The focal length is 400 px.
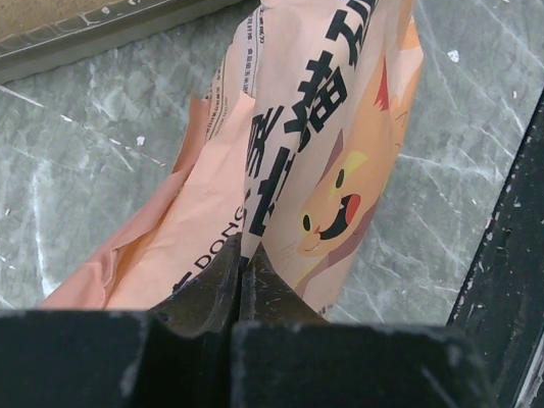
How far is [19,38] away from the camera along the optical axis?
222 mm

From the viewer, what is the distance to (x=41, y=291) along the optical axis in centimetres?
27.3

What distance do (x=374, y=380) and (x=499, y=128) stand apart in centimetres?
32.3

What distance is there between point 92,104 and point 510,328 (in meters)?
0.34

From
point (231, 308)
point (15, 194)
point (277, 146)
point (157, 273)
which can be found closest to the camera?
point (231, 308)

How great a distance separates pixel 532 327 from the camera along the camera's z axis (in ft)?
0.94

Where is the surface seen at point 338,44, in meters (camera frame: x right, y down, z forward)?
(0.020, -0.049, 0.123)

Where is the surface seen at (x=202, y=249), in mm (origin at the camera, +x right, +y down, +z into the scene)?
(-27, 18, 156)

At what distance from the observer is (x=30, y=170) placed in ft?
0.92

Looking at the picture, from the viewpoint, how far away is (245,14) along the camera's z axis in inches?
11.79

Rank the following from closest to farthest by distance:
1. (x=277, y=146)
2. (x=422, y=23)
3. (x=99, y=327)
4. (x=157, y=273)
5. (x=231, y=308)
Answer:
(x=99, y=327), (x=231, y=308), (x=277, y=146), (x=157, y=273), (x=422, y=23)

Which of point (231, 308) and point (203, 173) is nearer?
point (231, 308)

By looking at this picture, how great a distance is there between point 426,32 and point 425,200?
13.0cm

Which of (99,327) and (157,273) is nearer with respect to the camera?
(99,327)

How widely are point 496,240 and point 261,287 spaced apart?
0.26 meters

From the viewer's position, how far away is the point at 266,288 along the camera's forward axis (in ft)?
0.31

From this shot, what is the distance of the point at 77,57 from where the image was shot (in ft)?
0.90

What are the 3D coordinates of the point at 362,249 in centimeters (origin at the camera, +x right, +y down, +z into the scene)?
(6.5, 3.2, 28.7)

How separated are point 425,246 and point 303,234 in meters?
0.16

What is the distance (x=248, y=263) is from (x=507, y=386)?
0.868 ft

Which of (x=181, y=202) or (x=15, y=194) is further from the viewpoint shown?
(x=15, y=194)

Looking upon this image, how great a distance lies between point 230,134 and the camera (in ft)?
0.58

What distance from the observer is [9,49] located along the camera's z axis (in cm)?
22.4
